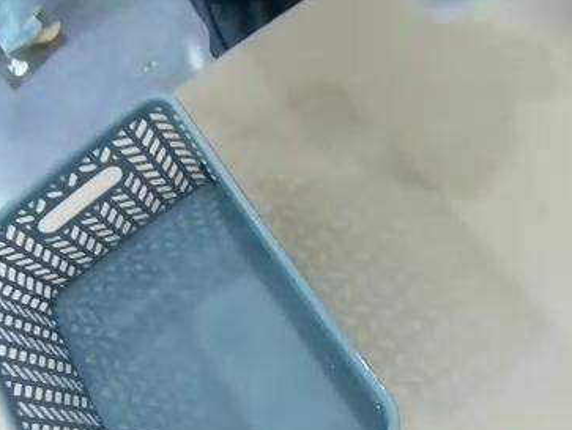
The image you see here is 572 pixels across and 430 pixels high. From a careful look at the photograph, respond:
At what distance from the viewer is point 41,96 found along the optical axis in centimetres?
192.0

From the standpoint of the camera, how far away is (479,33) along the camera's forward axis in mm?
522

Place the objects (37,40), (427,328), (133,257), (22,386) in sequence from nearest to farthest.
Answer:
(22,386)
(427,328)
(133,257)
(37,40)

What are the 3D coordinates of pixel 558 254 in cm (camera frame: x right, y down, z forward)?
(21.7, 2.8, 42.0)

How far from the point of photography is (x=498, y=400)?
1.273ft

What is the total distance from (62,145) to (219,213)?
1473mm

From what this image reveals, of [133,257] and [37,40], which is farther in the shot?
[37,40]

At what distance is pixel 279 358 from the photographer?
1.436 feet

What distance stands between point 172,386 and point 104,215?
157 millimetres

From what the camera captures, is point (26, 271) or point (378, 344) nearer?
point (378, 344)

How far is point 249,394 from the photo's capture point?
0.43 metres

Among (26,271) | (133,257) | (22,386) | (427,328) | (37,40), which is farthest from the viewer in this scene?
(37,40)

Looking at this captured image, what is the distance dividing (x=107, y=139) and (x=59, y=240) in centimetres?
10.8

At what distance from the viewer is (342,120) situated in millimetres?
517

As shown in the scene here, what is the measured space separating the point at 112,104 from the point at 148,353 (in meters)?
1.49

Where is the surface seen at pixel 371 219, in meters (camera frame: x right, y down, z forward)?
(0.070, 0.003, 0.471)

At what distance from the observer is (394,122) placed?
1.651 feet

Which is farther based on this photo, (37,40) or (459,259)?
(37,40)

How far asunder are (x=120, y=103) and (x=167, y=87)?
17.0 cm

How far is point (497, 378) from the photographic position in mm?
395

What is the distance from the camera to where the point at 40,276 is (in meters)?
0.48

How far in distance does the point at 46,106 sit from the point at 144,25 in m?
0.44

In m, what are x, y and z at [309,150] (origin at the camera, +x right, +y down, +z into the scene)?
(0.021, -0.058, 0.512)
